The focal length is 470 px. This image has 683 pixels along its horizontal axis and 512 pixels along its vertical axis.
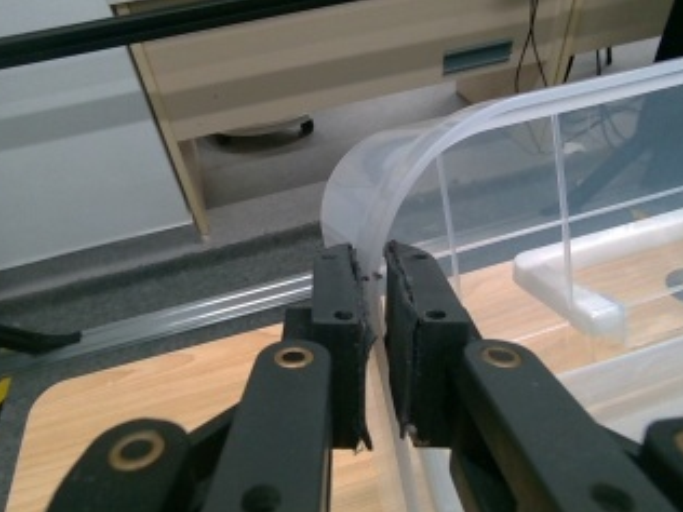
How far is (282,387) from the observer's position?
0.208ft

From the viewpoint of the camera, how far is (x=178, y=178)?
1287 mm

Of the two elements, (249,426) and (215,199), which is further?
(215,199)

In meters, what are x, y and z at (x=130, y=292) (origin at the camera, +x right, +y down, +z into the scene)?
(-0.589, 0.103, 1.282)

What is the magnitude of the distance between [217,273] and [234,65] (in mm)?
555

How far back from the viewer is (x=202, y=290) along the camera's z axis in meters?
1.275

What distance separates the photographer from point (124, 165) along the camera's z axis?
1205 mm

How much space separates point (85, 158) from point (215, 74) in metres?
0.393

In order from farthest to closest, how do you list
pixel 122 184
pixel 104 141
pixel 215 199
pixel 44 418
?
pixel 215 199, pixel 122 184, pixel 104 141, pixel 44 418

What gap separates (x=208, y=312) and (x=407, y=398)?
3.900ft

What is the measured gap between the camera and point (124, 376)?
1.221ft

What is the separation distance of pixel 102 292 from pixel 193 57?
685 mm

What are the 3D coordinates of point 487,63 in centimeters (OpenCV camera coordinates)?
(43.0, -56.9, 140.1)

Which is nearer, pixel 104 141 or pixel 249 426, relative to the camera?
pixel 249 426

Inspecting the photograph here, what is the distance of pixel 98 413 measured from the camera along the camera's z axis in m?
0.349

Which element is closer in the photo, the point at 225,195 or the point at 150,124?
the point at 150,124

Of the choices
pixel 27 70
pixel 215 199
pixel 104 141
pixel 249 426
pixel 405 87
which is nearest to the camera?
pixel 249 426

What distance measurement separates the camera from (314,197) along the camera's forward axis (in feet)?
5.071

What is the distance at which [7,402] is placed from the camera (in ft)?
3.394

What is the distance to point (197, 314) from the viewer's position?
3.950ft

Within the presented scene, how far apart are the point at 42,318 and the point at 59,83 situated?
2.035 feet

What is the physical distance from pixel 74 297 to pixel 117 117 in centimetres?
52.4

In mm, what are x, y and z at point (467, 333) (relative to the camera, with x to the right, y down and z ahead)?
(21, 13, 79)
